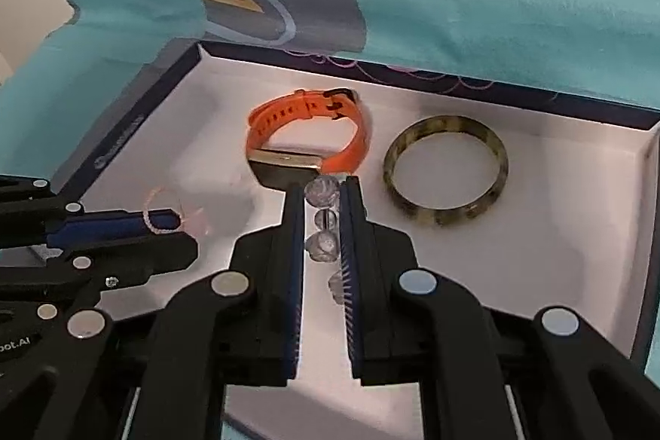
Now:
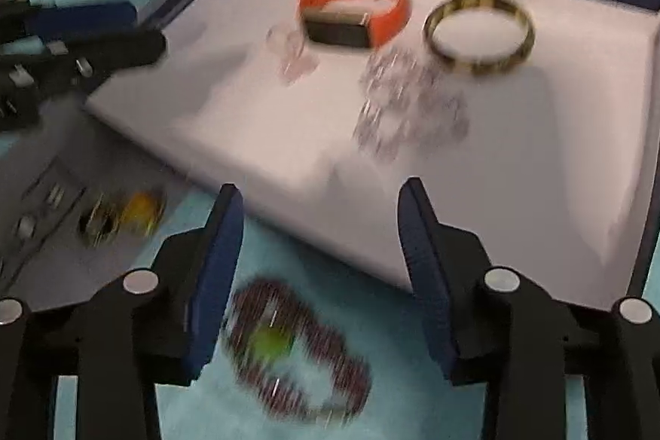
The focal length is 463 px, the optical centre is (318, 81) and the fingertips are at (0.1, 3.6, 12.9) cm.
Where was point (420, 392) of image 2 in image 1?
out of view
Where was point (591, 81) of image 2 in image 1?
[570, 221]
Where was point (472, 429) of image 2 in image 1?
out of view
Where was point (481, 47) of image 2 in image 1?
[447, 188]
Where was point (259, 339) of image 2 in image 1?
out of view
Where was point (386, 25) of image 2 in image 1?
[341, 163]
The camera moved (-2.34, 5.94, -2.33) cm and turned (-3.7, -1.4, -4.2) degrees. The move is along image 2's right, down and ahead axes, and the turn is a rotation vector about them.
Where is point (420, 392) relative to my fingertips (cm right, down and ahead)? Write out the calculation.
Match in image 1: out of view, so can't triangulate
Depth ~ 13.1 cm
Right of the camera ~ 3.5 cm
Down from the camera ~ 10.7 cm
Offset = (right, down, depth) - fingertips = (3.5, 10.7, 13.1) - (0.1, 3.6, 12.9) = (3.4, 7.1, 0.2) cm
Between the fingers? no
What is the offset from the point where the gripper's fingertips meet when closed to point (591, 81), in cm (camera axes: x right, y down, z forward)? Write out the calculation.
Match in image 1: (570, 221)
Lens distortion: too large to triangulate
Depth ~ 20.3 cm
Right of the camera ~ 13.7 cm
Down from the camera ~ 0.0 cm
Offset = (right, down, depth) - fingertips = (13.7, 0.0, 20.3) - (0.1, 3.6, 12.9) = (13.6, -3.6, 7.4) cm
Between the fingers? no
